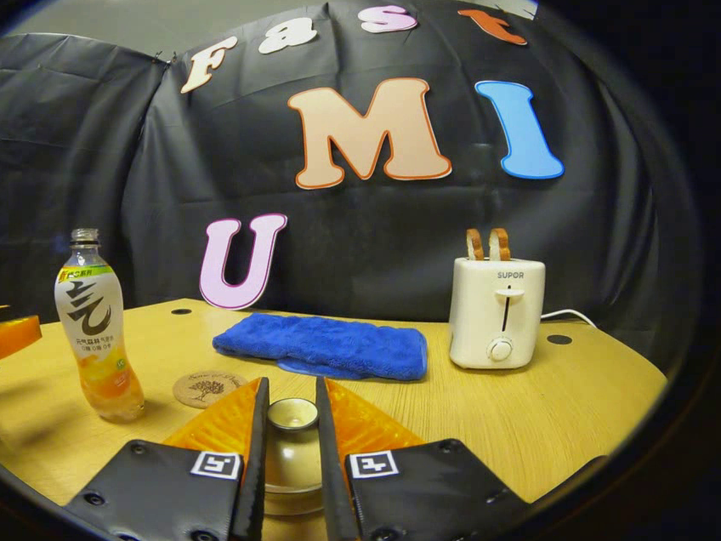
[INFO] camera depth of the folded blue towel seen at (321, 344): 40.6 cm
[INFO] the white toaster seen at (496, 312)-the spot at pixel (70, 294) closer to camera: the spot at pixel (70, 294)
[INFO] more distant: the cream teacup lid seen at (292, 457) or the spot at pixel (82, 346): the spot at pixel (82, 346)
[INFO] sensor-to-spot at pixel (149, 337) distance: 42.1 cm
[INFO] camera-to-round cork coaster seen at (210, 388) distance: 27.6 cm
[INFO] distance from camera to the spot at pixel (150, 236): 79.0 cm
